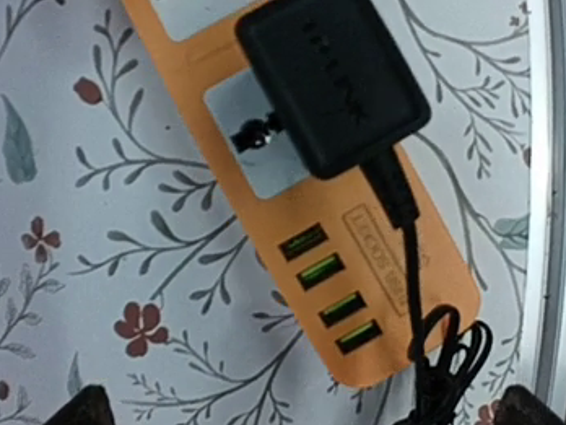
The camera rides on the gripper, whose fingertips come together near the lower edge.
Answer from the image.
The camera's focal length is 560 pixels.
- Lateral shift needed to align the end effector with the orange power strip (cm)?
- Right: 0.6 cm.
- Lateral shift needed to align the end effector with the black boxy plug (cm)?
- Right: 0.5 cm.
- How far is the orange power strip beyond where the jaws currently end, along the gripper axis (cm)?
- About 6.0 cm.
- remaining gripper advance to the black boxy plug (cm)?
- About 3.5 cm.
